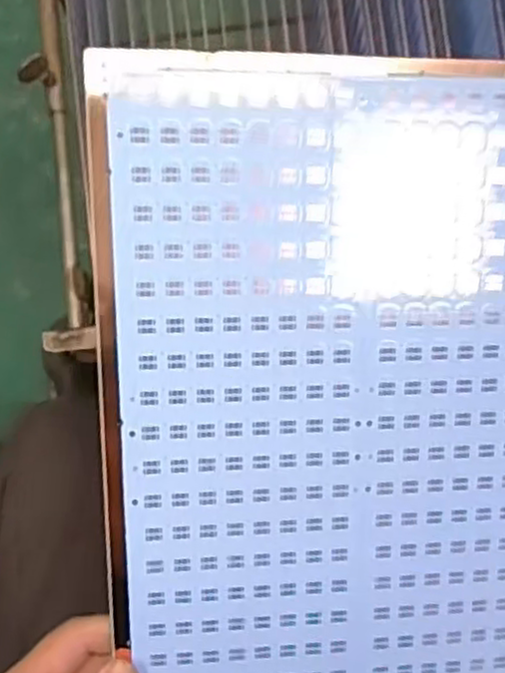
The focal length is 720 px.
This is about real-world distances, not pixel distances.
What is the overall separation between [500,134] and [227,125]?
0.118 meters

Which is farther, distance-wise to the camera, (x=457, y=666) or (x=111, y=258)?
(x=457, y=666)

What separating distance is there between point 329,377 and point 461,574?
0.372ft

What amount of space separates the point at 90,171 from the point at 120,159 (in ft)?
0.042

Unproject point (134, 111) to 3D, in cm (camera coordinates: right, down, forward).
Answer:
(-4.7, -8.6, 29.2)

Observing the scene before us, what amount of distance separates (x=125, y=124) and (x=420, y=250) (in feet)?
0.438

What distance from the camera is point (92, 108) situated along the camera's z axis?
0.947ft

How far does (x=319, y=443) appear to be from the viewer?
0.312m

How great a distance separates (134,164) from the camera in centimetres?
29.3

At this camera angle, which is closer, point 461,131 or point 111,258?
point 111,258

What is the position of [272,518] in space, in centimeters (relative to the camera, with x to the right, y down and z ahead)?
(0.9, 8.1, 30.9)

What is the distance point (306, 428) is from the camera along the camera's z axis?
311mm

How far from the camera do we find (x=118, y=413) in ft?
0.968

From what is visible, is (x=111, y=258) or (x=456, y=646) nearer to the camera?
(x=111, y=258)

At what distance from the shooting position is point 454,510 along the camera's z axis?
1.068 ft

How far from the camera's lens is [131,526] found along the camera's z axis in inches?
11.72

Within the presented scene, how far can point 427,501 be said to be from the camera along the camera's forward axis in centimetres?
32.3

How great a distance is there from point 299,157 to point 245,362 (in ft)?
0.280

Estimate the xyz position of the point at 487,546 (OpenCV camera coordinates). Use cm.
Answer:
(10.8, 9.8, 32.9)

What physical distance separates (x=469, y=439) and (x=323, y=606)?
0.100 m

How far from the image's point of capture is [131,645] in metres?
0.300
